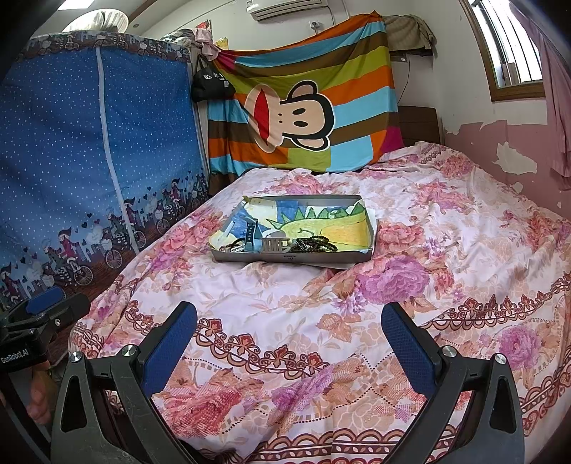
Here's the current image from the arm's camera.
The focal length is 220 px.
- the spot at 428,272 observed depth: 0.319 m.
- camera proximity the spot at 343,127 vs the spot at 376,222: The spot at 376,222.
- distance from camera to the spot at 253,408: 0.162 m.
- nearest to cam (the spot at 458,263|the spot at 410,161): The spot at 458,263.
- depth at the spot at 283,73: 1.398 m.
